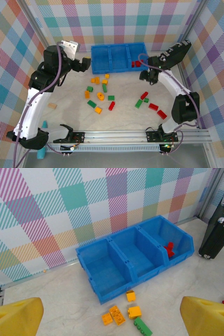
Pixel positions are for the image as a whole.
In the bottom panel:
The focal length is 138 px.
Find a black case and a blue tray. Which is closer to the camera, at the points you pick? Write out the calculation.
Black case: at (211, 238), depth ≈ 54.6 cm
Blue tray: at (105, 252), depth ≈ 66.5 cm
Compare the depths: 54.6 < 66.5
Closer: black case
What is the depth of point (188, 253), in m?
0.59
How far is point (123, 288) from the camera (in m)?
0.51
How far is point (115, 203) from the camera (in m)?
0.59
